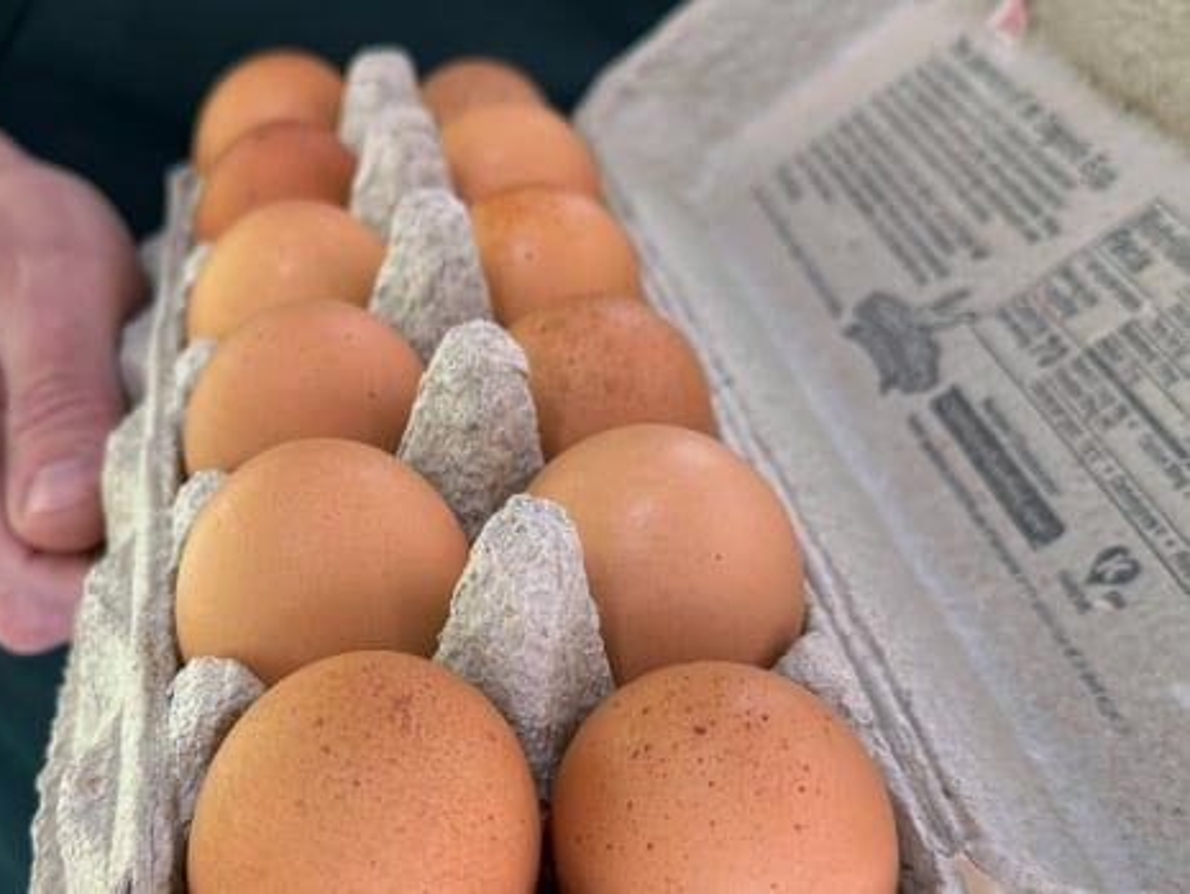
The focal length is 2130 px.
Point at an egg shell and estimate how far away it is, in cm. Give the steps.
Pixel: (318, 559)
Endpoints: (177, 595), (459, 526)
Size in the image = √((459 − 177)² + (595 − 526)²) = 290 px
Real size ≈ 4.5 cm
Depth = focal length × real size ÷ size in the image = 2130 × 4.5 ÷ 290 = 33.1 cm
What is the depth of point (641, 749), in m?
0.30
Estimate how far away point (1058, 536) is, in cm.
35.5
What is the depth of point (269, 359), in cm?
36.3
